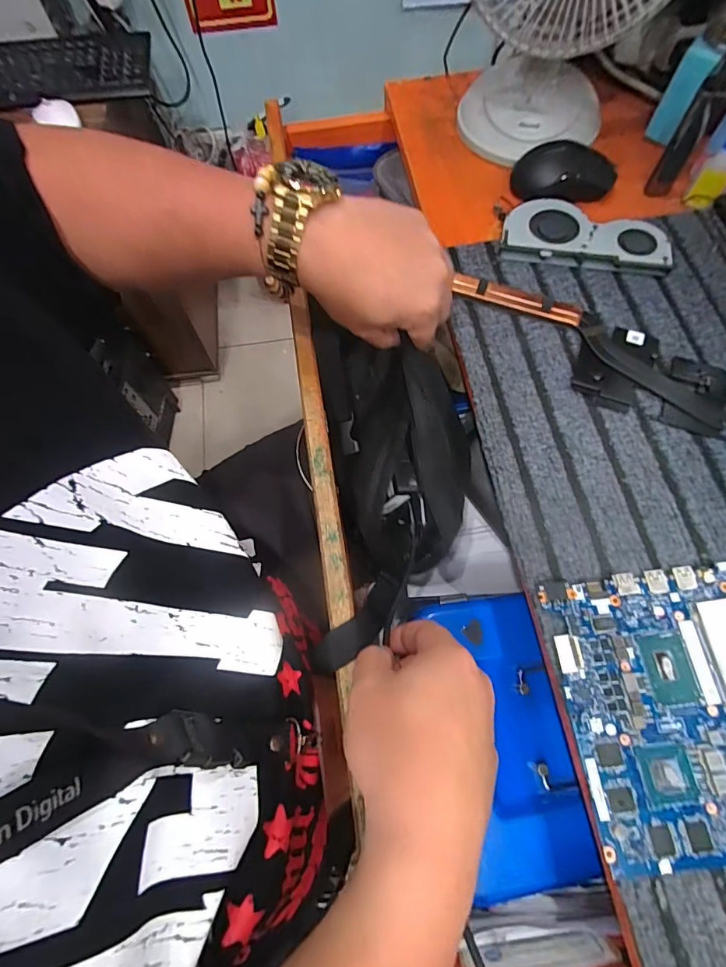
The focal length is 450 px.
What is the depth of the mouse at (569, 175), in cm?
45.2
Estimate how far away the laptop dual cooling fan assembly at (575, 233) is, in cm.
42.9
